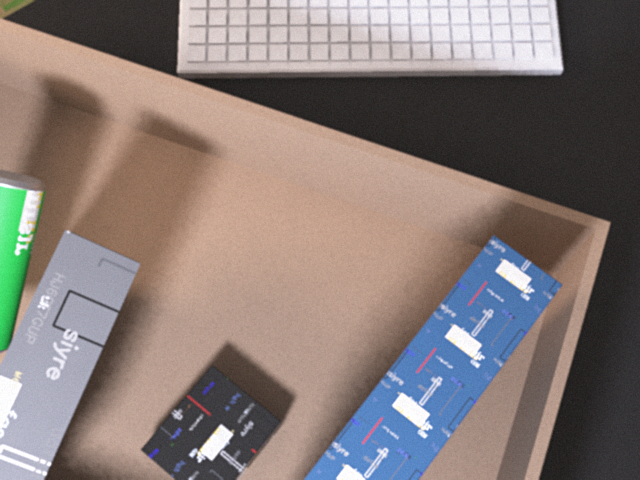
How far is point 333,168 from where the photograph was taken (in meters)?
0.763

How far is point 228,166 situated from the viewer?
0.833 metres

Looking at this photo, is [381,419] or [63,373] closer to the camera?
[381,419]

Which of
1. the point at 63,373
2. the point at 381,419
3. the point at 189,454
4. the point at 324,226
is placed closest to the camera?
the point at 381,419

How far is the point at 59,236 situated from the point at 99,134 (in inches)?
4.03

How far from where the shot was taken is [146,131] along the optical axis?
0.839 meters

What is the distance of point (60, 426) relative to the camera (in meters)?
0.617

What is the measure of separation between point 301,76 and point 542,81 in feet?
0.743

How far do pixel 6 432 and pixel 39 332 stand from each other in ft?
0.224

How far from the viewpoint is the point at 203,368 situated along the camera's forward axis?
774 mm

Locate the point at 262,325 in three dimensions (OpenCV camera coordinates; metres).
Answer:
(-0.049, 0.073, 0.786)

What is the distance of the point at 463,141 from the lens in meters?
0.845

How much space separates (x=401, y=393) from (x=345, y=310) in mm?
224

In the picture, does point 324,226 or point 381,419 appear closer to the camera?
point 381,419

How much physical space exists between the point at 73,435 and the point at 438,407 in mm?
337

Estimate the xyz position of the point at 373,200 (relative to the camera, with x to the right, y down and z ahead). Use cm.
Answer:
(4.6, -3.4, 79.7)

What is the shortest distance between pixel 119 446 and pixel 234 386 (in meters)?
0.108

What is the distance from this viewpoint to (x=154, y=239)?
2.657ft

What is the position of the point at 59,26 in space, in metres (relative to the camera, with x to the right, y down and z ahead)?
(-0.249, -0.204, 0.881)

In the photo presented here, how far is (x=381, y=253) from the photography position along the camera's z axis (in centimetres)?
80.7

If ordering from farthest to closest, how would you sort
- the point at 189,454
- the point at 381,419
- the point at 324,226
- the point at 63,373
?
the point at 324,226, the point at 189,454, the point at 63,373, the point at 381,419

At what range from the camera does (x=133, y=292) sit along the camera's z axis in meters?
0.794

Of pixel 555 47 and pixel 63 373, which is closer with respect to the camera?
pixel 63 373
